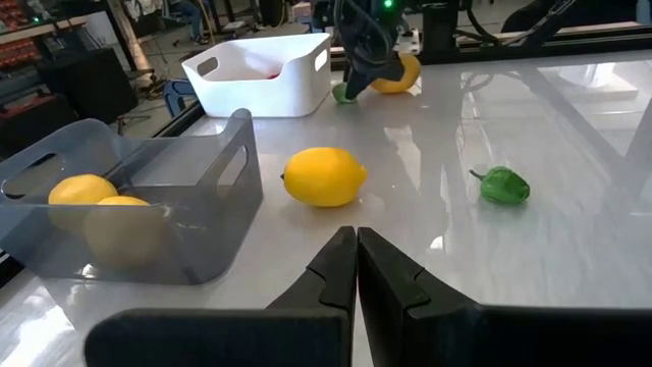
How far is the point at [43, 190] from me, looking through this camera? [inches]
11.3 in
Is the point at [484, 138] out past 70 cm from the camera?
nope
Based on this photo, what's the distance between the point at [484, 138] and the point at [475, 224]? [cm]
14.0 cm
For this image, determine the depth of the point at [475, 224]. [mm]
253 mm
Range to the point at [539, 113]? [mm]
379 mm
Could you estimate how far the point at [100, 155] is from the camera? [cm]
33.3 cm
